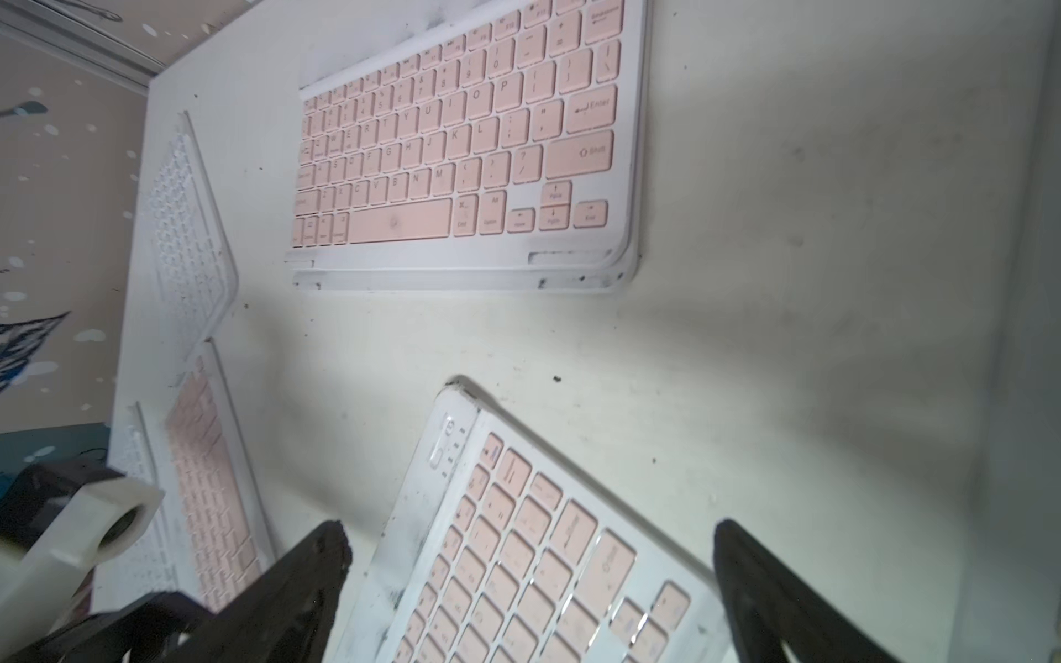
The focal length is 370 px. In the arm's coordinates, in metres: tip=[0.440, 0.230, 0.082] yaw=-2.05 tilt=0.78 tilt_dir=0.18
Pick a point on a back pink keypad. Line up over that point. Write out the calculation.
Back pink keypad: pixel (506, 606)
Going straight down, the gripper lands at: (616, 479)
Gap right in the image ≈ -0.053 m
Gap up in the image ≈ -0.060 m
Image right, in the arm's axes = (cos(yaw), sin(yaw)) = (cos(-2.05), sin(-2.05)) = (-0.461, -0.887)
Image up, in the arm's axes = (-sin(yaw), cos(yaw)) = (0.887, -0.461)
Move = gap right * image right + gap up * image up = -0.053 * (-0.461, -0.887) + (-0.060) * (0.887, -0.461) = (-0.029, 0.075) m
Target = tip + move = (0.440, 0.230) + (-0.029, 0.075) = (0.411, 0.305) m
Distance to move = sqrt((-0.029)^2 + 0.075^2) = 0.080 m
Already lined up (within 0.02 m)? 0.080 >= 0.02, so no
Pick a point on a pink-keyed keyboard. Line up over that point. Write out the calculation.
Pink-keyed keyboard: pixel (488, 116)
Going straight down, the gripper lands at: (616, 479)
Gap right in the image ≈ -0.054 m
Gap up in the image ≈ 0.157 m
Image right, in the arm's axes = (cos(yaw), sin(yaw)) = (cos(-2.05), sin(-2.05)) = (-0.461, -0.887)
Image up, in the arm's axes = (-sin(yaw), cos(yaw)) = (0.887, -0.461)
Move = gap right * image right + gap up * image up = -0.054 * (-0.461, -0.887) + 0.157 * (0.887, -0.461) = (0.164, -0.024) m
Target = tip + move = (0.440, 0.230) + (0.164, -0.024) = (0.604, 0.206) m
Distance to move = sqrt(0.164^2 + (-0.024)^2) = 0.166 m
Already lined up (within 0.02 m)? 0.166 >= 0.02, so no
